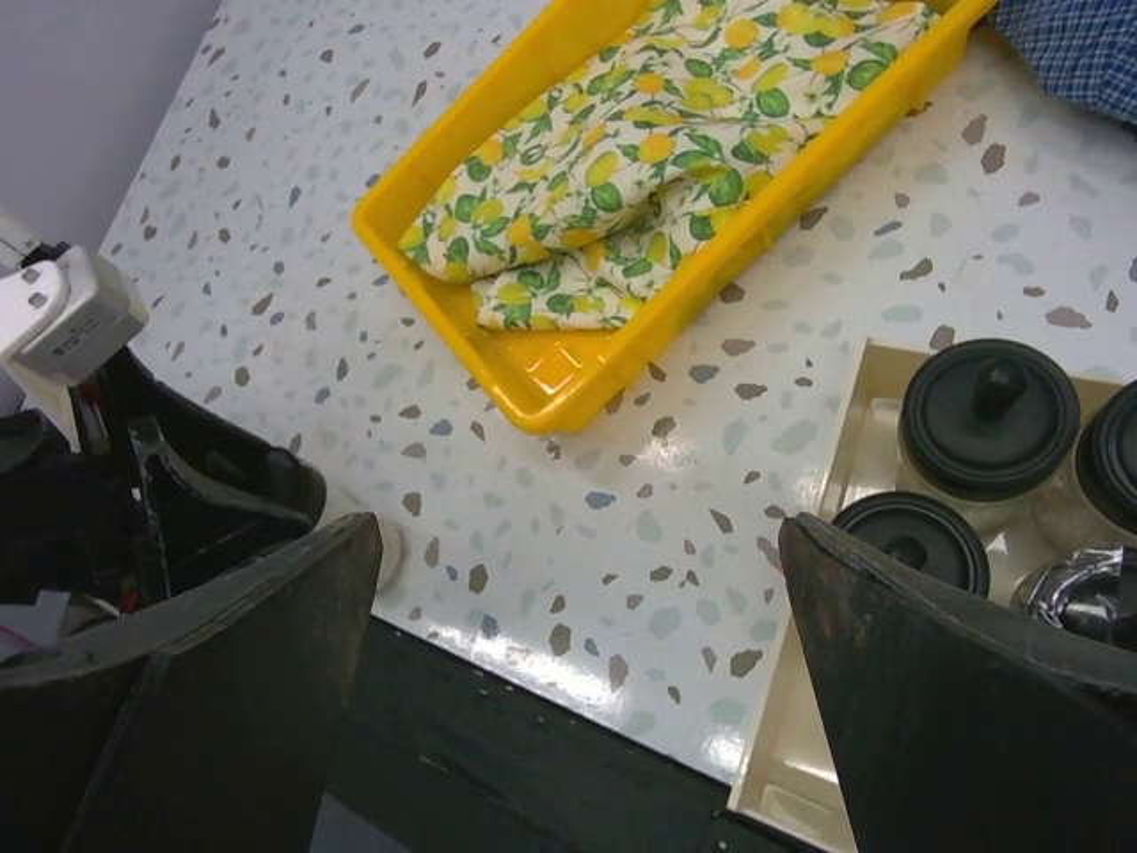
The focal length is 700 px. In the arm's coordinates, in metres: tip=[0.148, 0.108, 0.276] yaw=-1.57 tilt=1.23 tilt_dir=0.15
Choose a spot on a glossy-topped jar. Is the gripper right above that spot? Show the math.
Glossy-topped jar: pixel (988, 413)
Where the gripper would land: (768, 611)
Gap right in the picture ~ 0.104 m
Gap up in the picture ~ 0.059 m
Picture right, in the arm's axes = (cos(yaw), sin(yaw)) = (cos(-1.57), sin(-1.57)) = (0.001, -1.000)
Picture up, in the arm's axes = (-sin(yaw), cos(yaw)) = (1.000, 0.001)
Move = gap right * picture right + gap up * picture up = 0.104 * (0.001, -1.000) + 0.059 * (1.000, 0.001) = (0.059, -0.104) m
New position = tip + move = (0.148, 0.108) + (0.059, -0.104) = (0.207, 0.004) m
Length of the move = sqrt(0.059**2 + (-0.104)**2) = 0.120 m
Lined up (within 0.02 m)? 0.120 >= 0.02, so no
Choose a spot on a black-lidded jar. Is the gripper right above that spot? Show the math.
Black-lidded jar: pixel (906, 525)
Where the gripper would land: (768, 611)
Gap right in the picture ~ 0.071 m
Gap up in the picture ~ 0.022 m
Picture right, in the arm's axes = (cos(yaw), sin(yaw)) = (cos(-1.57), sin(-1.57)) = (0.001, -1.000)
Picture up, in the arm's axes = (-sin(yaw), cos(yaw)) = (1.000, 0.001)
Move = gap right * picture right + gap up * picture up = 0.071 * (0.001, -1.000) + 0.022 * (1.000, 0.001) = (0.022, -0.071) m
New position = tip + move = (0.148, 0.108) + (0.022, -0.071) = (0.170, 0.037) m
Length of the move = sqrt(0.022**2 + (-0.071)**2) = 0.074 m
Lined up (within 0.02 m)? 0.074 >= 0.02, so no
